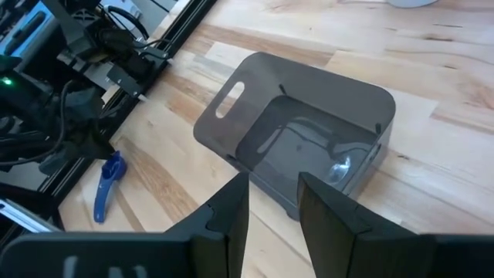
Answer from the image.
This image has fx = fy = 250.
**Question:** Lateral shift needed to align the end effector with the grey basket located at column 297, row 139?
(A) left by 0.052 m
(B) right by 0.052 m
**Answer:** (B)

